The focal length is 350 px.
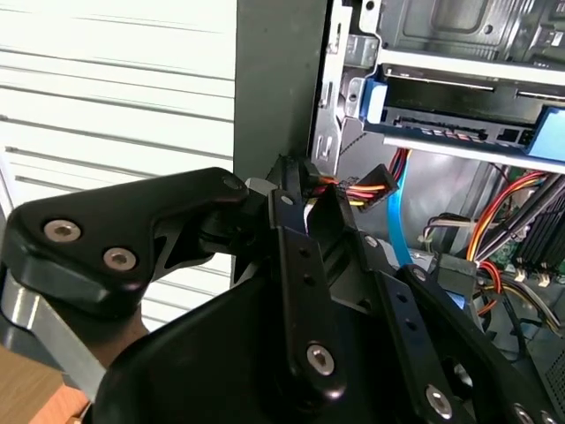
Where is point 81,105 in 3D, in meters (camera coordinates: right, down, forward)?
(-0.219, -0.114, 0.380)

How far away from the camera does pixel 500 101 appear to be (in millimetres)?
146

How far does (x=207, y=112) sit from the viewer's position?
35.0cm

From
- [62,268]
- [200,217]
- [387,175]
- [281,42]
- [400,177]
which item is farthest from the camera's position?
[400,177]

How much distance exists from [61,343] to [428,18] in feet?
1.00

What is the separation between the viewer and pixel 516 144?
154mm

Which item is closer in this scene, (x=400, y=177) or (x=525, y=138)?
(x=525, y=138)

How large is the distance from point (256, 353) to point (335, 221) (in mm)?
74

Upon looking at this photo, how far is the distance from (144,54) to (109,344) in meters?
0.34

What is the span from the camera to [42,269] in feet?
0.21

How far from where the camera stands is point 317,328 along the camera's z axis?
0.229 ft

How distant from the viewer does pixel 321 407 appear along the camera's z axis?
6.0 cm

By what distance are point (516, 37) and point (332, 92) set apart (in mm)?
204

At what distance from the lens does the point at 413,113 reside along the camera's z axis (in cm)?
15.7

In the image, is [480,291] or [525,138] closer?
[525,138]

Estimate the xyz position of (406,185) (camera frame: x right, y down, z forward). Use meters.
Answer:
(0.121, -0.024, 0.335)

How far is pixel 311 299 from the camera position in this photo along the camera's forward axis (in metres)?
0.08
